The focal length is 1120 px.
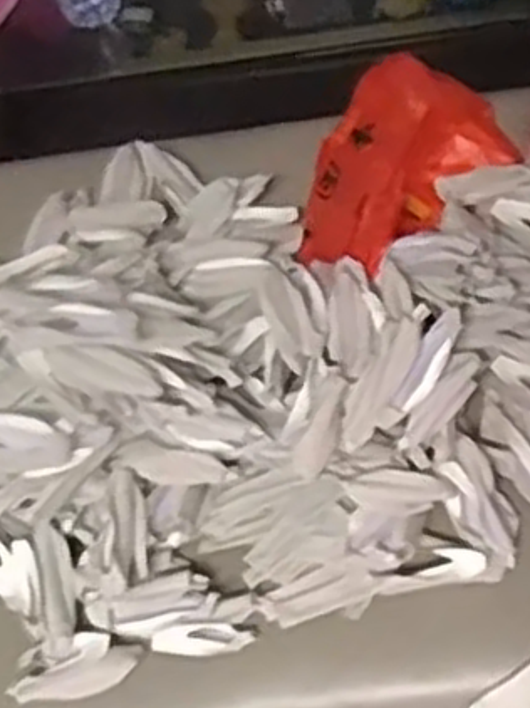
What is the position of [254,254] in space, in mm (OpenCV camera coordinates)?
(-10, -101, 1129)

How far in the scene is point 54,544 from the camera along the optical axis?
104.4cm

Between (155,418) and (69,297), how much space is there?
0.414 feet

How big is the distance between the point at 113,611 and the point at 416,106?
1.798 feet

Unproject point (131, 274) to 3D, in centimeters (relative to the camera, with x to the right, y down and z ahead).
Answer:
(-12.1, -7.4, 103.8)

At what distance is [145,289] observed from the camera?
103.8cm

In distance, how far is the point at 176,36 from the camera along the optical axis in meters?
1.843

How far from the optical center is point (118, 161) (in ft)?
4.071

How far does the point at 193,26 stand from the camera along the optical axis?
1.841m

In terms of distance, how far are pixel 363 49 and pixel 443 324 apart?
103.7 centimetres

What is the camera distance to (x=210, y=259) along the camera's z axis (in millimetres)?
1117

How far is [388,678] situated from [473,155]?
556 mm

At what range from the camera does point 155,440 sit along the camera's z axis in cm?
104.0

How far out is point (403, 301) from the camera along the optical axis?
101.7 centimetres

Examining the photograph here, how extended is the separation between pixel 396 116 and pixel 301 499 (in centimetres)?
38.1

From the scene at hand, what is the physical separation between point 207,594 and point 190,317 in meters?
0.245

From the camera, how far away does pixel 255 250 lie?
44.54 inches

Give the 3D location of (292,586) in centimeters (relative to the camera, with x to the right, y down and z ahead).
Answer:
(2.6, 20.4, 99.8)
